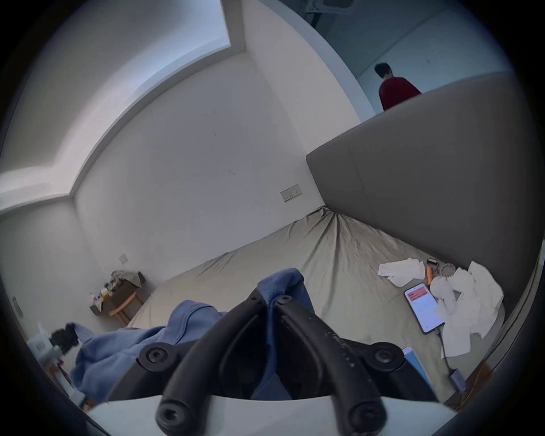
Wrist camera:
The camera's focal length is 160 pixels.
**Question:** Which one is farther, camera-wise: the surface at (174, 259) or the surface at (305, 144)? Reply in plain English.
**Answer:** Of the surface at (174, 259) and the surface at (305, 144), the more remote from the camera is the surface at (174, 259).

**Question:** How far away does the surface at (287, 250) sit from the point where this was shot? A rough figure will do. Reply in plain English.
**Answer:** The range from the camera to the surface at (287, 250) is 1.0 m.

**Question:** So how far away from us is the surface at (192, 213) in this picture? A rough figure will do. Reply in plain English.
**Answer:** Measured from the camera, the surface at (192, 213) is 1.4 m away.

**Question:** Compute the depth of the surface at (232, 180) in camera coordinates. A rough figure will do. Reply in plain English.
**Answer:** Along the camera's viewing axis, the surface at (232, 180) is 1.4 m out.

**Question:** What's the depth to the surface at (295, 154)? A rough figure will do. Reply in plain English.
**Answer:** The z-distance from the camera to the surface at (295, 154) is 1.3 m.

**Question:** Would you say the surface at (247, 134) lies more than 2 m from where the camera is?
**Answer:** no

